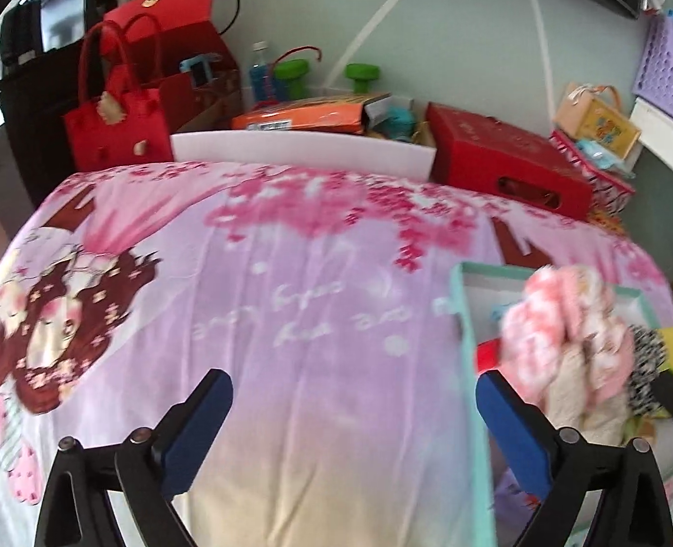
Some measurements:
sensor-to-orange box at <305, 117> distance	41cm
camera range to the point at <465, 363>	20cm
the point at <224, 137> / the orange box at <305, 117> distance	13cm
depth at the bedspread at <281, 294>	24cm
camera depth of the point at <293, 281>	25cm
